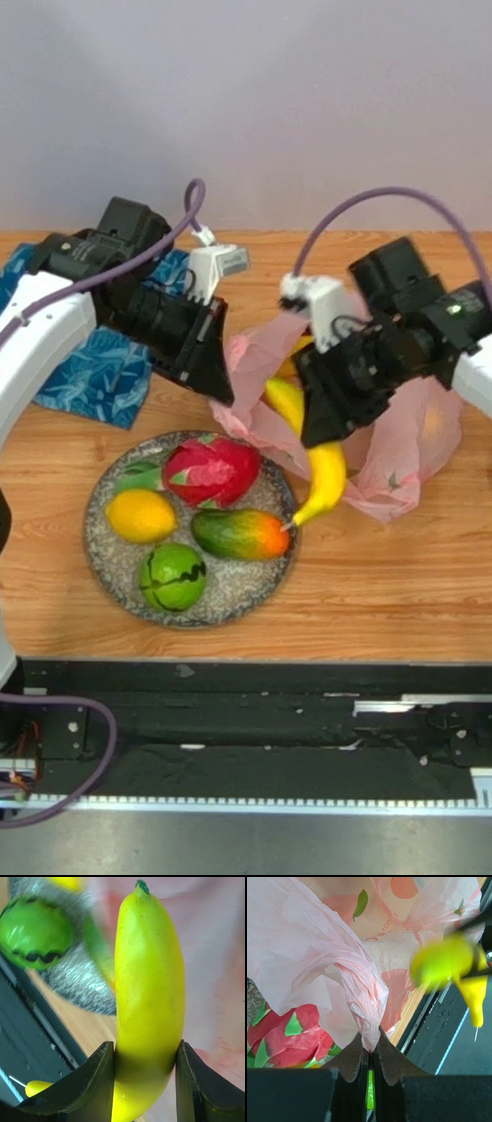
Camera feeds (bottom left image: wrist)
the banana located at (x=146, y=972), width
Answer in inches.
Approximately 1.2 inches.

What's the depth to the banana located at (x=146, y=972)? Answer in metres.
Approximately 0.111 metres.

